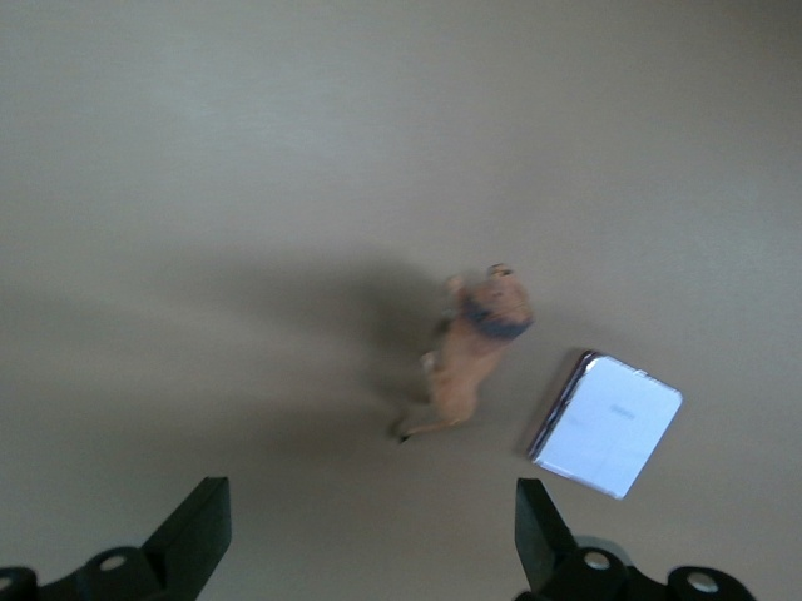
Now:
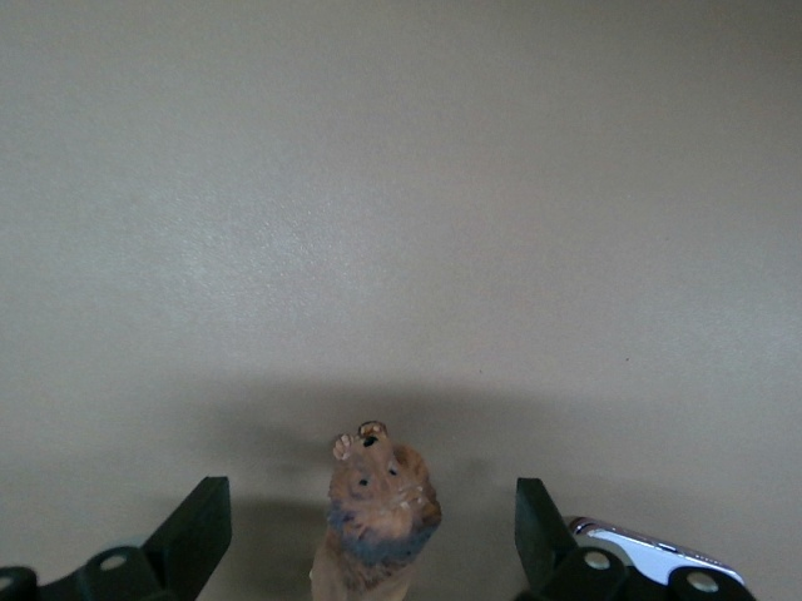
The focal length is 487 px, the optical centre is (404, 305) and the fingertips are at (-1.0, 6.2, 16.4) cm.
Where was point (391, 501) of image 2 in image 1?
[516, 305]
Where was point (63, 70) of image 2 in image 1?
out of view
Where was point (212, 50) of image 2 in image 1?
out of view
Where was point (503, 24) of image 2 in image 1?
out of view
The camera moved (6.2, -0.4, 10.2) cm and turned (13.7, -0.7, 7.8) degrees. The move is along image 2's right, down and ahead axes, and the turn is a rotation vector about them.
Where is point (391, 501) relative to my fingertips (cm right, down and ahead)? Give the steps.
Match in image 1: (516, 305)
Lens distortion: small
Without the rotation = (516, 305) rotated by (-13.7, 0.7, -7.8) degrees = (532, 407)
Shift in x = 532 - 391 = 141 px
Pixels from centre = 532 - 404 = 128 px
Depth = (focal length * move right - pixels from centre * move ahead) / shift = (487 * 6.2 - 128 * 10.2) / 141 = (3019.4 - 1305.6) / 141 = 1713.8 / 141 = 12.2 cm
Right of the camera = (x - centre x) * depth / focal length = (391 - 404) * 12.2 / 487 = -0.3 cm
Down from the camera = (y - centre y) * depth / focal length = (501 - 305) * 12.2 / 487 = 4.9 cm
From the fingertips = (right, down, depth) - fingertips = (-0.3, 4.9, 12.2) - (-1.0, 6.2, 16.4) = (0.7, -1.3, -4.2) cm
Would closing now pinch that exact spot? maybe
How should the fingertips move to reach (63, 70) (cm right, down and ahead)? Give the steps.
Match in image 1: out of view, so can't triangulate
Depth by eye ≈ 18.8 cm
Right of the camera ≈ -13.3 cm
Down from the camera ≈ -9.2 cm
From the fingertips = (right, down, depth) - fingertips = (-13.3, -9.2, 18.8) - (-1.0, 6.2, 16.4) = (-12.3, -15.4, 2.4) cm
Would closing now pinch that exact spot? no
